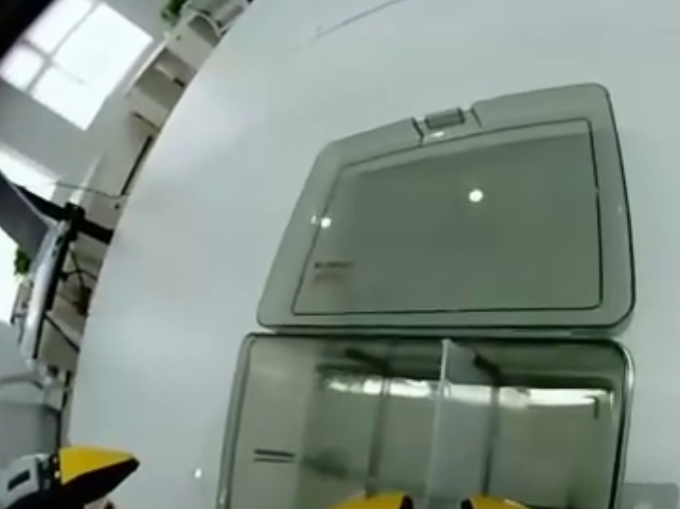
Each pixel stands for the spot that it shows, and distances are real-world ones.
distance point (209, 145) and point (312, 132) About 9.2 inches apart.
Pick the nearer of point (228, 164) and point (590, 72). Point (590, 72), I think.
So how far away from us is point (288, 384) in this picture? The depth is 7.7 inches.
Looking at this photo, is point (190, 21) or point (312, 132) farther from where the picture was taken? Point (190, 21), by depth.
How far is point (209, 145) from me, looking through this camera? I'd estimate 19.7 inches.
How much distance separates the camera from point (602, 502)? Estimated at 3.8 inches.
